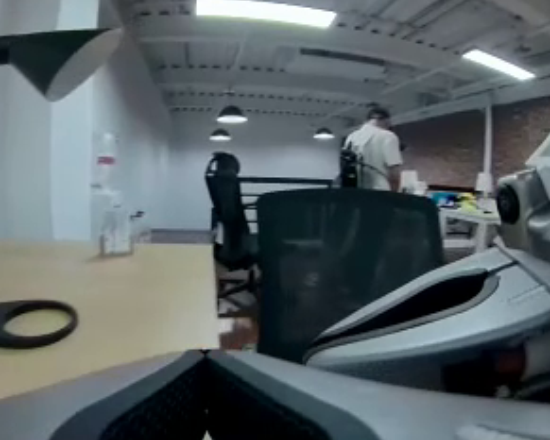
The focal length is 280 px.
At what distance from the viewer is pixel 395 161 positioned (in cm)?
210.0

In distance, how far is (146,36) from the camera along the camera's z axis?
2.84m

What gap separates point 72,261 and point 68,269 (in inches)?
2.66

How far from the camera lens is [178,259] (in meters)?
0.79

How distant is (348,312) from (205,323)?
1.143ft

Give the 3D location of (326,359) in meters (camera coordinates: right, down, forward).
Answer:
(0.024, 0.061, 0.121)

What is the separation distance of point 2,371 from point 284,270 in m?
0.54

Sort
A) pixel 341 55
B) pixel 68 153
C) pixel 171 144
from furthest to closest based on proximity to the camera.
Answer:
pixel 171 144 → pixel 341 55 → pixel 68 153

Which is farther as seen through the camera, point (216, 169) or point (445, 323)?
point (216, 169)

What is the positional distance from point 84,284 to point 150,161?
12.925 ft

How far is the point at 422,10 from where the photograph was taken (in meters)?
2.92

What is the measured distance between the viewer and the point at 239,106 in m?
4.89

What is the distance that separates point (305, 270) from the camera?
64.8cm

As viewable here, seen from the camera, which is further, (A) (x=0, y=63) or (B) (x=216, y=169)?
(B) (x=216, y=169)

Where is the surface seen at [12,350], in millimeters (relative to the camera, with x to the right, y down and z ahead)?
(-356, 194, 271)

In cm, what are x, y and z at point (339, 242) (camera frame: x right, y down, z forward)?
(15.1, 5.3, 68.6)

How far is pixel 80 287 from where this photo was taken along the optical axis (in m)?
0.51

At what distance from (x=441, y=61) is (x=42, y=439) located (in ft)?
17.63

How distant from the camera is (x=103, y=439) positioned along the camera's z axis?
0.146 ft

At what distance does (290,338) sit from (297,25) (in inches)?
152.92

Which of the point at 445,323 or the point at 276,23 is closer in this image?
the point at 445,323

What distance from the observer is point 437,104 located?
16.476ft

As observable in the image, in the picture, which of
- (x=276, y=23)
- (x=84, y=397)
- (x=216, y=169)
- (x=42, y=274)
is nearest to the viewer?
(x=84, y=397)
